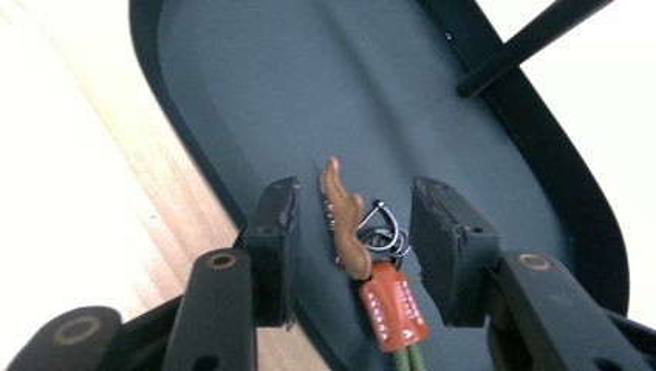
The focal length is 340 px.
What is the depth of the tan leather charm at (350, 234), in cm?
17.3
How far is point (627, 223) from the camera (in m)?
0.19
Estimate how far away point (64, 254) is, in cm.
16.6
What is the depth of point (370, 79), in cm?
18.6
